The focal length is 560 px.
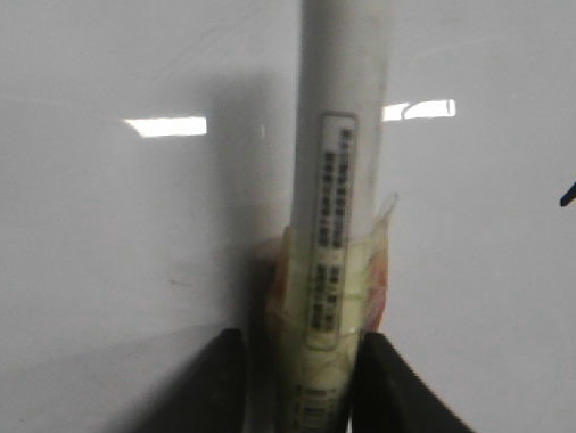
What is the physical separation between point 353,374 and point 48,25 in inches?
3.05

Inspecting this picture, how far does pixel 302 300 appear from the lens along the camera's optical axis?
91mm

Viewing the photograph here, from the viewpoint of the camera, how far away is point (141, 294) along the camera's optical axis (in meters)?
0.101

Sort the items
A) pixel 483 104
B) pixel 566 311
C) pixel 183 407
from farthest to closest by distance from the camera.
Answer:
1. pixel 566 311
2. pixel 483 104
3. pixel 183 407

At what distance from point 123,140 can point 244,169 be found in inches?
0.87

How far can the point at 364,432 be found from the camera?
0.101 metres

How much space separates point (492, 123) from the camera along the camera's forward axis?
0.427 feet

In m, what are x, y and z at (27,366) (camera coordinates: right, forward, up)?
(-0.045, 0.100, -0.026)

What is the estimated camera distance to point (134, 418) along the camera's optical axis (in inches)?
4.13

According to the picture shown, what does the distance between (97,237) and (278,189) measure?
3.4 cm

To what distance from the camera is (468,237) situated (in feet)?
0.435

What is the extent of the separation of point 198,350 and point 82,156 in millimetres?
41

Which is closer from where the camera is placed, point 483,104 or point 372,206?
point 372,206

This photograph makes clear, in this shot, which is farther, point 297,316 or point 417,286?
point 417,286

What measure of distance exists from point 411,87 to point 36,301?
0.085 metres

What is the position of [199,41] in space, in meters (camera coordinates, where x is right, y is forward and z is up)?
(-0.016, 0.103, 0.032)

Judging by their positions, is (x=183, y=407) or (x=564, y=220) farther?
(x=564, y=220)

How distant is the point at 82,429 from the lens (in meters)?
0.105

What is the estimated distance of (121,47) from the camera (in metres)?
0.098

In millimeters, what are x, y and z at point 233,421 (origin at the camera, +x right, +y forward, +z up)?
(-9, 98, -35)

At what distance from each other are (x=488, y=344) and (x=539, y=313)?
0.017 metres

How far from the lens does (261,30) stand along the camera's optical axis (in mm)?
107

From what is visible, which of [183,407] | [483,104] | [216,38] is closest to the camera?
[183,407]
